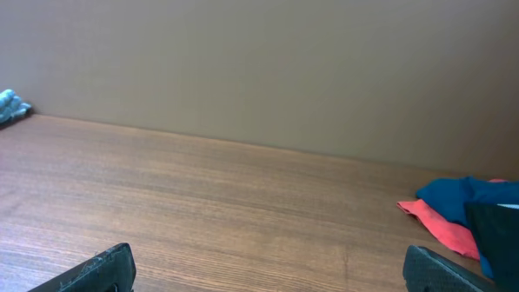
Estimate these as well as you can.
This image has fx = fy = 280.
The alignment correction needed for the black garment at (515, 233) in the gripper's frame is 296mm to the right and 161mm down.
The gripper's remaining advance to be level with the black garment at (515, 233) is 206mm.
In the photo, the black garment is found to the right of the gripper.
